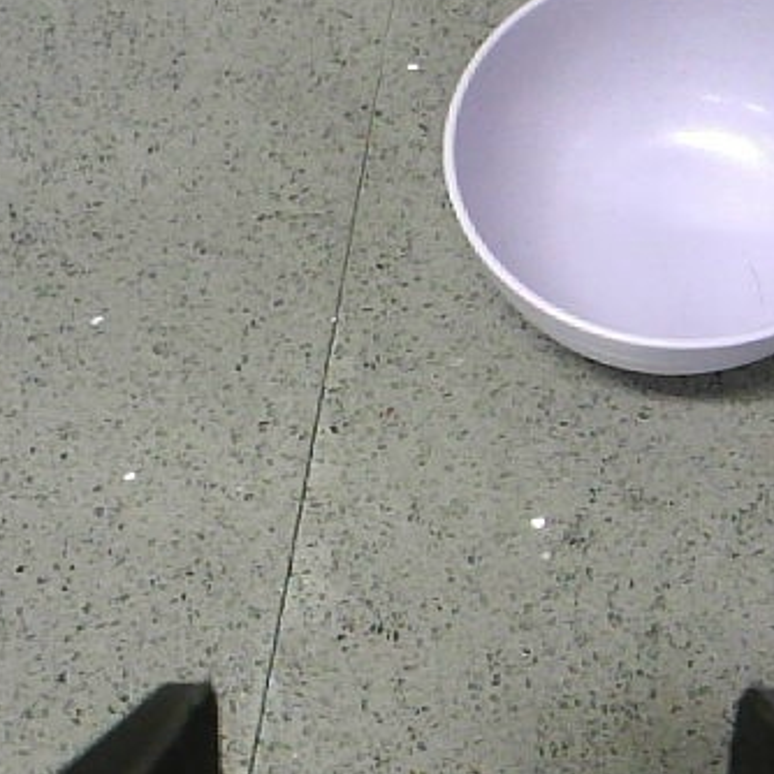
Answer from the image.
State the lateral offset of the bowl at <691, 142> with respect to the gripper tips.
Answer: 2.8 in right
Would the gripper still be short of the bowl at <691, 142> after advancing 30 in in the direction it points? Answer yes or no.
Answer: no
